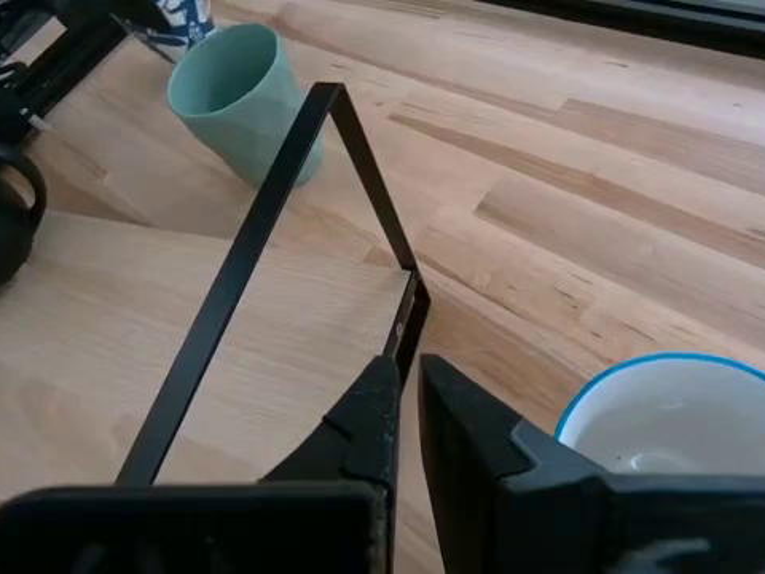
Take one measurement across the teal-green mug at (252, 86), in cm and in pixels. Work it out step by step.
True span: about 8.1 cm
Endpoints: (202, 142), (284, 52)
Apparent span = sqrt((284 - 202)^2 + (142 - 52)^2) = 122 px
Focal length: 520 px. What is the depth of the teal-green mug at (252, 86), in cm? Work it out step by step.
Distance from the camera = focal length * true span / apparent span = 520 * 8.1 / 122 = 34.5 cm
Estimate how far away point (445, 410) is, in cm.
7.9
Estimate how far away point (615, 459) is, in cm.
24.8
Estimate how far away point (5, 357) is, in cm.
36.2
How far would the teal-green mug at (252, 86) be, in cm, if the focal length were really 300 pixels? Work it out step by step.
Distance from the camera = focal length * true span / apparent span = 300 * 8.1 / 122 = 19.9 cm
